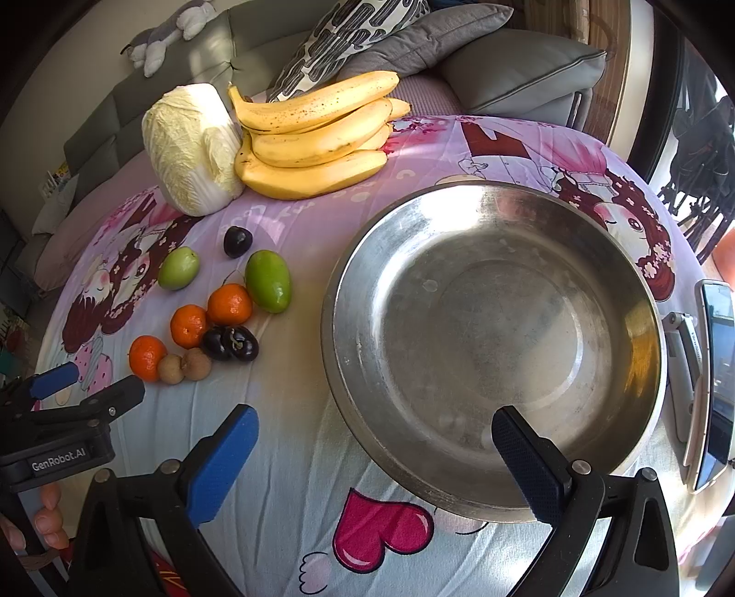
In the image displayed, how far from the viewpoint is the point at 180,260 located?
225 millimetres

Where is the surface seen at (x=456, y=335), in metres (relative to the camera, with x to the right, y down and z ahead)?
(0.054, 0.008, 0.178)

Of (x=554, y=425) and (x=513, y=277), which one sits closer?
(x=554, y=425)

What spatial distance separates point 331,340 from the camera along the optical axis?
15.3 centimetres

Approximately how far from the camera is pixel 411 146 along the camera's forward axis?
0.30 metres

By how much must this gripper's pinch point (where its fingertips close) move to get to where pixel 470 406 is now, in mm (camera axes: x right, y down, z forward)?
(57, 12, 27)

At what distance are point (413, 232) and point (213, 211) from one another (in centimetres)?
25.6

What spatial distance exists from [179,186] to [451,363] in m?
0.32

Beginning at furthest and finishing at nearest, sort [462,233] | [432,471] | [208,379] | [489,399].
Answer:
[462,233]
[208,379]
[489,399]
[432,471]

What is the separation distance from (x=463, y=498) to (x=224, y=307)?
7.71 inches

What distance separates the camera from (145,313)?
0.23m

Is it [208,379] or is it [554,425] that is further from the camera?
[208,379]

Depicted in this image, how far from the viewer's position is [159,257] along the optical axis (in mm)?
278

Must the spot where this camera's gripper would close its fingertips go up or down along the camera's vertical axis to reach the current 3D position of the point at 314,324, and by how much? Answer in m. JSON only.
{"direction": "up", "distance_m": 0.036}

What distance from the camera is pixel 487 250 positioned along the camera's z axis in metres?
0.21

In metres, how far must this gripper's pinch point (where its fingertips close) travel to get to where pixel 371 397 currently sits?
0.03

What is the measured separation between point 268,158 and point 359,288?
188 millimetres

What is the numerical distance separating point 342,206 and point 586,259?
220 millimetres

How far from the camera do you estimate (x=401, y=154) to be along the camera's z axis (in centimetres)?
29.0

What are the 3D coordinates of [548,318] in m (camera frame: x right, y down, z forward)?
(0.124, -0.004, 0.171)

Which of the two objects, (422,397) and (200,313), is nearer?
(422,397)

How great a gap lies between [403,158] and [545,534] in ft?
1.20

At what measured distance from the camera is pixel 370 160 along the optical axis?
0.874 ft

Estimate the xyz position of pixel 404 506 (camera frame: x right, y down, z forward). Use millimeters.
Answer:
(17, 99, 129)

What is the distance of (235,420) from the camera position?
89 millimetres

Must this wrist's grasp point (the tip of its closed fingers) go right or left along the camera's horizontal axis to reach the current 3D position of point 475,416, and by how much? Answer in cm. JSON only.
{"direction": "right", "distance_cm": 5.9}

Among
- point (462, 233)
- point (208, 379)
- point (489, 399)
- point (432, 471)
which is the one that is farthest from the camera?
point (462, 233)
